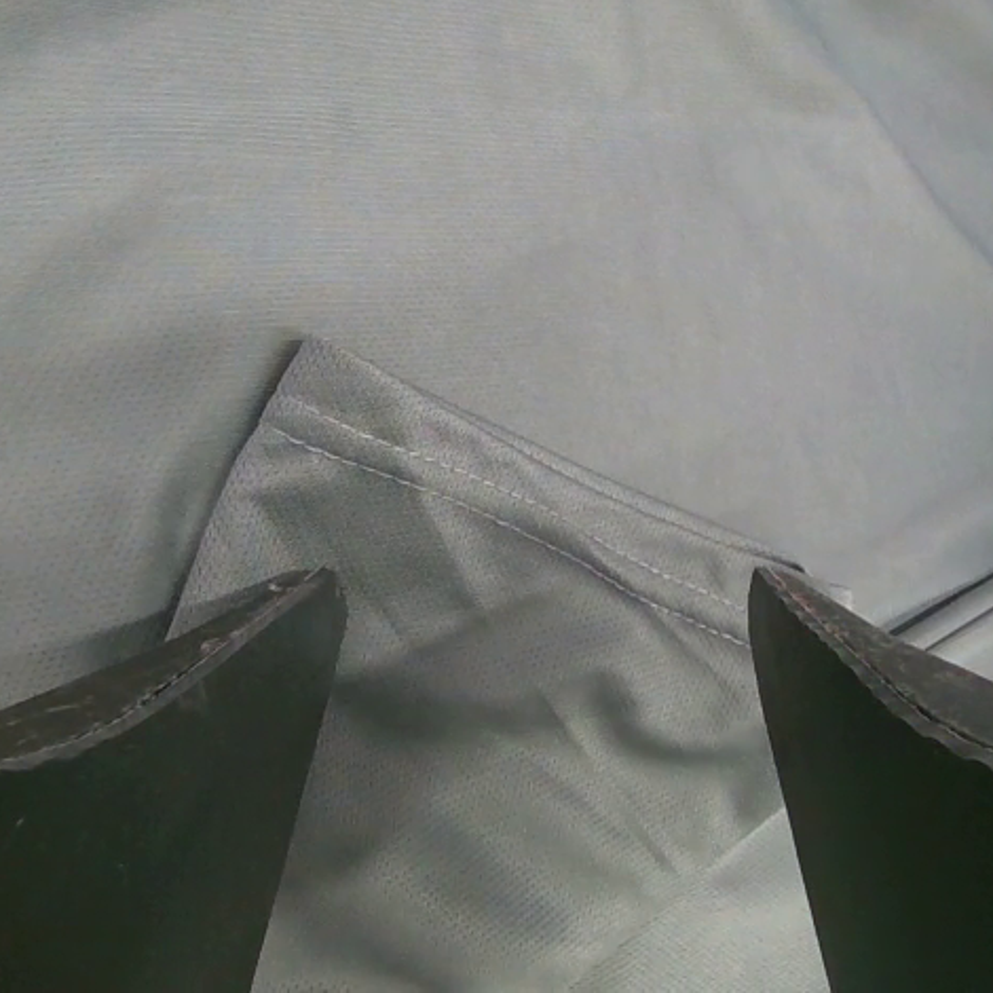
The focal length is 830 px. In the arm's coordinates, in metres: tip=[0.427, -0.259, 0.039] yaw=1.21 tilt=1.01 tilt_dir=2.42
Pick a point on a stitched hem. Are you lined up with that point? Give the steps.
Stitched hem: pixel (525, 516)
Going straight down, the gripper lands at: (492, 580)
Error right in the picture ≈ 0.008 m
Error up in the picture ≈ 0.013 m
Picture right, in the arm's axes = (cos(yaw), sin(yaw)) = (cos(1.21), sin(1.21)) = (0.353, 0.936)
Picture up, in the arm's axes = (-sin(yaw), cos(yaw)) = (-0.936, 0.353)
Move = error right × picture right + error up × picture up = 0.008 × (0.353, 0.936) + 0.013 × (-0.936, 0.353) = (-0.009, 0.012) m
Goal = tip + move = (0.427, -0.259) + (-0.009, 0.012) = (0.418, -0.247) m
Length of the move = √((-0.009)² + 0.012²) = 0.015 m
Lined up (within 0.02 m)? 0.015 < 0.02, so yes
